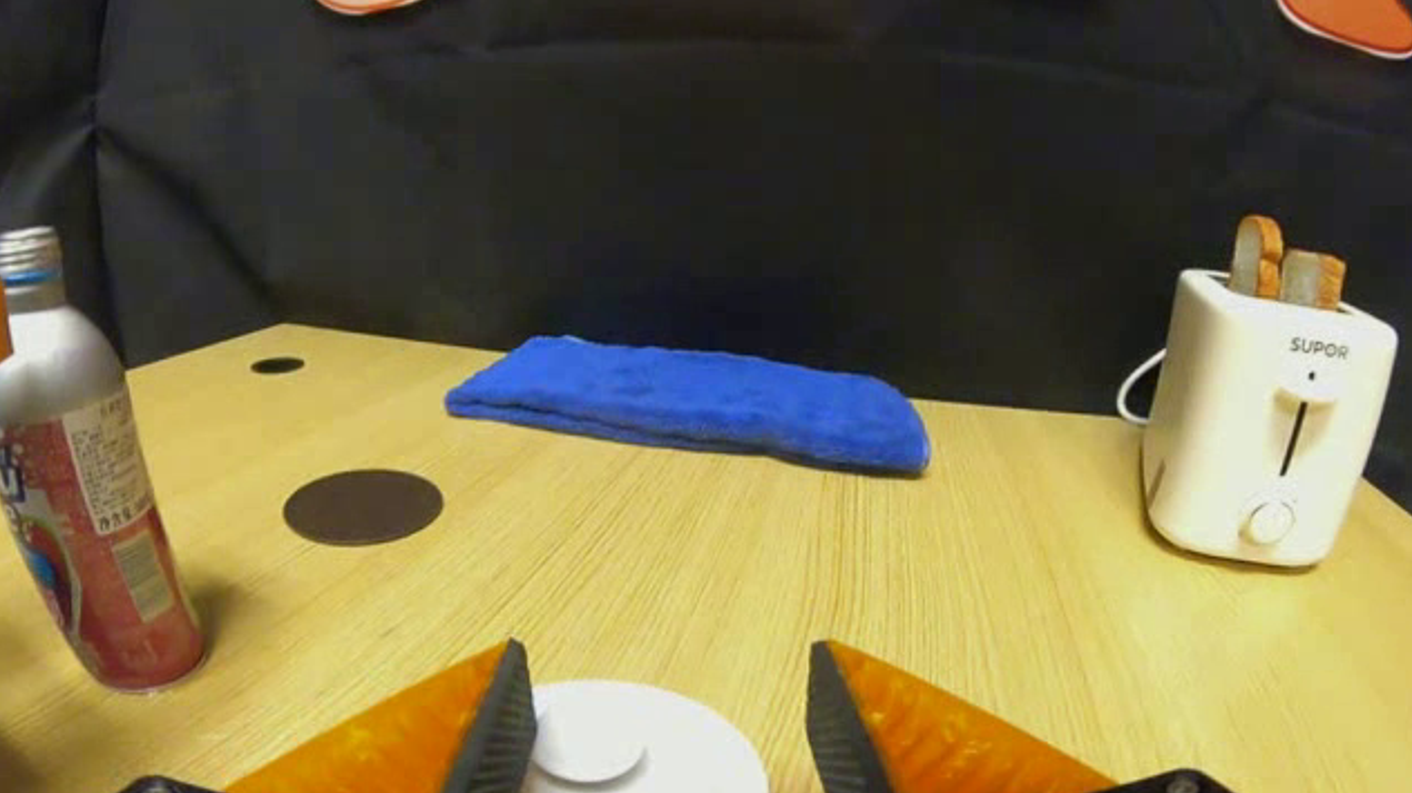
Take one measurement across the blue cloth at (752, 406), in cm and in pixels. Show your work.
Real span ≈ 36.1 cm
Edge pixels: (477, 373), (923, 428)
Apparent span = √((923 − 477)² + (428 − 373)²) = 449 px
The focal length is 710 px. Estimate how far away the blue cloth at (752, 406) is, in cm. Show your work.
Depth = focal length × real span ÷ apparent span = 710 × 36.1 ÷ 449 = 57.1 cm
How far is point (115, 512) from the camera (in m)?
0.196
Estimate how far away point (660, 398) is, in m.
0.543
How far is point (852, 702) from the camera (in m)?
0.124
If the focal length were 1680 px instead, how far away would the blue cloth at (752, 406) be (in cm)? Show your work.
Depth = focal length × real span ÷ apparent span = 1680 × 36.1 ÷ 449 = 135.1 cm
